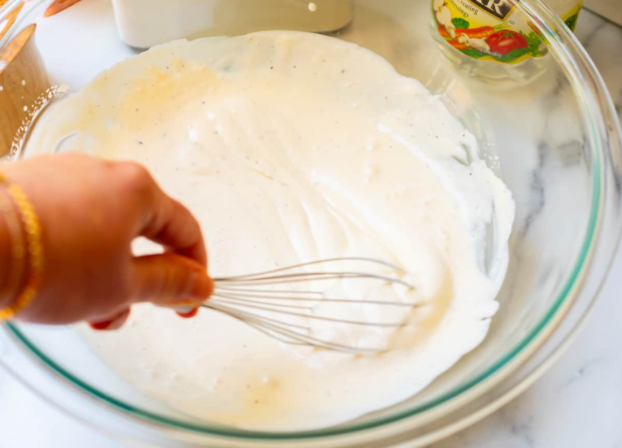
What's the depth to the metal whisk? Answer in centimetres. Round it.
48 centimetres
